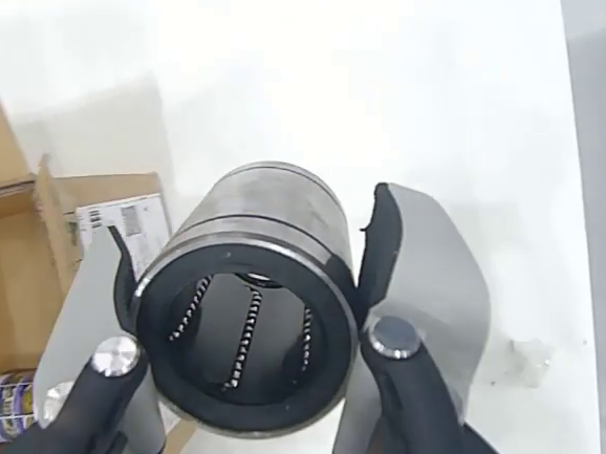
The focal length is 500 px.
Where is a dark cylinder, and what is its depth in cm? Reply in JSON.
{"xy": [245, 309], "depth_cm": 12.7}
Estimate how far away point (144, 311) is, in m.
0.107
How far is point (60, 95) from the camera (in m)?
0.474
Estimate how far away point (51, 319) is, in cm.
50.2
